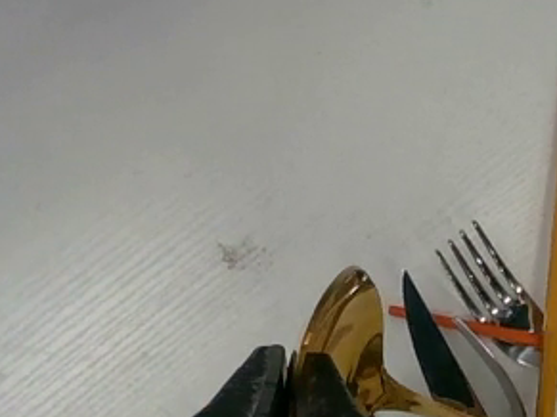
- Depth of the point at (383,27) from the viewer?
Options: 33.9cm | 15.8cm | 3.4cm | 7.4cm
- 33.9cm
- Say the depth of the point at (291,98).
Options: 17.2cm | 33.4cm
- 33.4cm
- How far is it from the point at (205,282) over to the point at (39,194)?
Options: 8.2cm | 3.8cm | 0.8cm | 1.7cm
- 8.2cm
- what depth is the point at (521,379) at
Options: 30.2cm | 17.6cm
- 30.2cm
